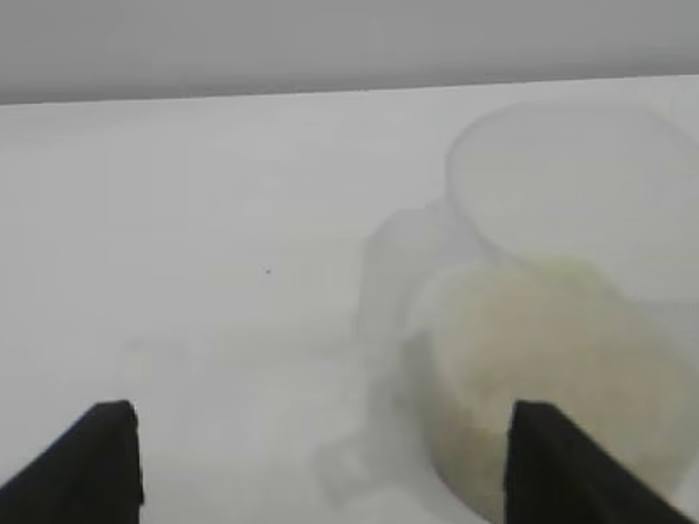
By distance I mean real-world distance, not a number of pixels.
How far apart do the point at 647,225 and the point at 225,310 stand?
0.147m

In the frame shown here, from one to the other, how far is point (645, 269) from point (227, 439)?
0.146 metres

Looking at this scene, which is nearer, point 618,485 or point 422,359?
point 618,485

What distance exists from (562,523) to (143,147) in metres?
0.250

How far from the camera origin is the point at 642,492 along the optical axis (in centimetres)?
9.7

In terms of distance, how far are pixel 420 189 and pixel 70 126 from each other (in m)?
0.133

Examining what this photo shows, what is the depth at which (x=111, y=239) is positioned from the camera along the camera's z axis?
0.904 feet

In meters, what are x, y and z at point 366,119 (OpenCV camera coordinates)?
(0.007, -0.056, 0.344)

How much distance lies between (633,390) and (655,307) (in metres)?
0.092

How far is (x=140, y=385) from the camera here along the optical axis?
0.749 feet

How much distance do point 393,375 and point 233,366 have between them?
0.043m

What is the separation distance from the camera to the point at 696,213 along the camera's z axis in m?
0.307

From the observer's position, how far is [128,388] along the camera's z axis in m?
0.227

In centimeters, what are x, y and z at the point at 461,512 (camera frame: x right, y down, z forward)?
(2.6, 5.8, 20.3)

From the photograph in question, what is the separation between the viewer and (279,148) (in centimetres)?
32.3

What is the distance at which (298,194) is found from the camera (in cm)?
30.1

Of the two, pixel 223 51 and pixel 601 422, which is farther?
pixel 223 51

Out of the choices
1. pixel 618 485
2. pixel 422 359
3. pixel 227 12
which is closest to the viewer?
pixel 618 485

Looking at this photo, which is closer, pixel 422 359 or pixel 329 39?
pixel 422 359

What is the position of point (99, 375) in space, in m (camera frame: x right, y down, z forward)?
(-0.066, 0.030, 0.230)

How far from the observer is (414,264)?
274mm

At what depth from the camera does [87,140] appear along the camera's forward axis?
0.321 meters

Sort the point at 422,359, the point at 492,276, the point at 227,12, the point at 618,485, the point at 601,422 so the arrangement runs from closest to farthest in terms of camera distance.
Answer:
the point at 618,485 < the point at 601,422 < the point at 492,276 < the point at 422,359 < the point at 227,12
